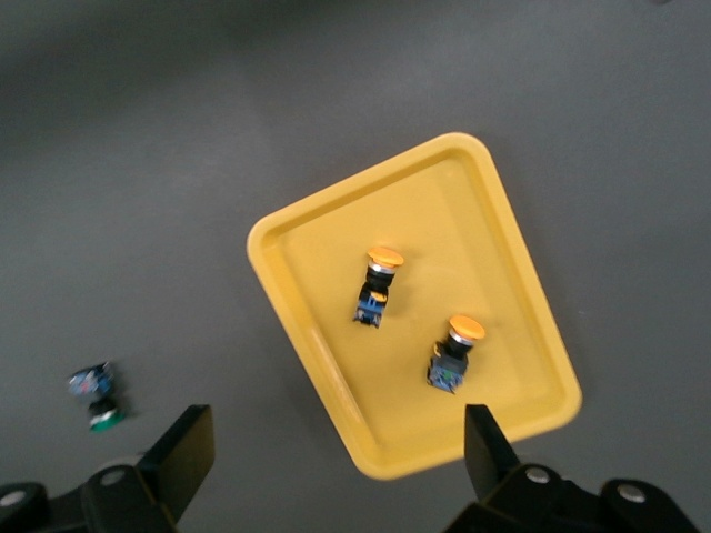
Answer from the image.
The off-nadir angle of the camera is 15 degrees.
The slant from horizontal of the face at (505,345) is 0 degrees.
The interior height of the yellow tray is 1.2 inches.
